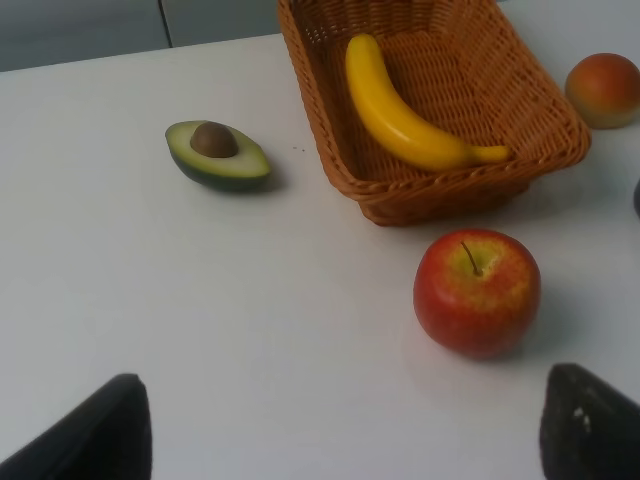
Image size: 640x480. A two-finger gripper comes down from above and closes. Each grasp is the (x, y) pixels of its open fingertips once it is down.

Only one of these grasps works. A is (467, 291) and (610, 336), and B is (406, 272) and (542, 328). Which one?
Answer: B

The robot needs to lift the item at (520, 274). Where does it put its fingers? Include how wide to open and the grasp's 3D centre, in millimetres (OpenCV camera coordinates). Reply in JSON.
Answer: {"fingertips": [[408, 268], [546, 314]], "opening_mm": 90, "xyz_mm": [96, 31, 393]}

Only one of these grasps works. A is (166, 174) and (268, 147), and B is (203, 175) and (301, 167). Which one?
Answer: A

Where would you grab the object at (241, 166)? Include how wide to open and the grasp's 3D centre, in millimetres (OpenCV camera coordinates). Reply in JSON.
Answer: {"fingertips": [[177, 192], [253, 133]], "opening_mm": 90, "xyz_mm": [-93, -69, 515]}

